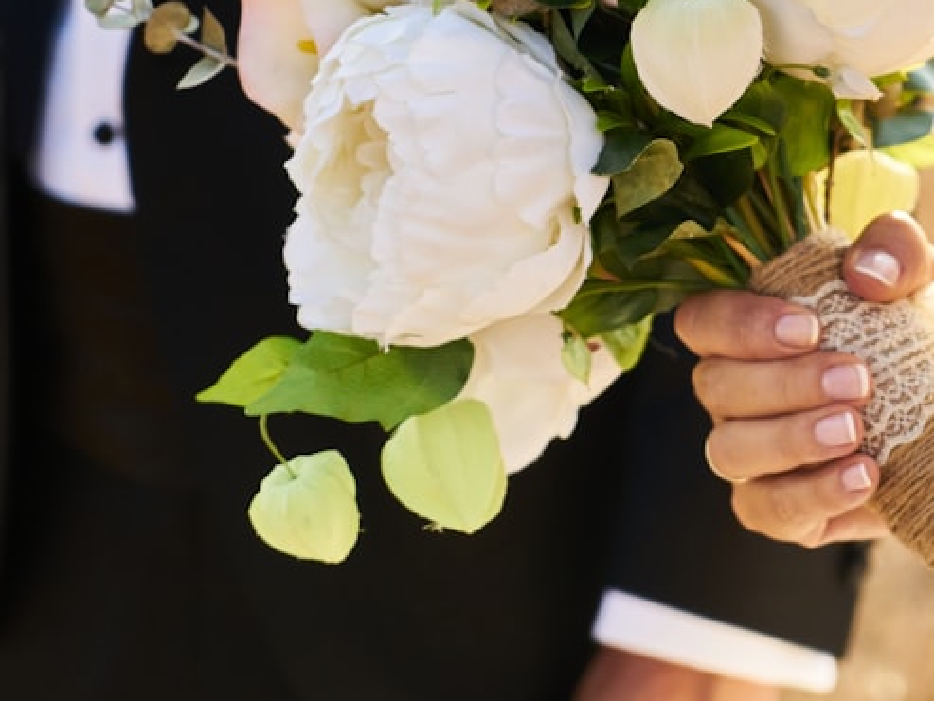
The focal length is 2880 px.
Estimate the camera's range to the white shirt cuff at (709, 645). A rough figure will do.
122 cm.
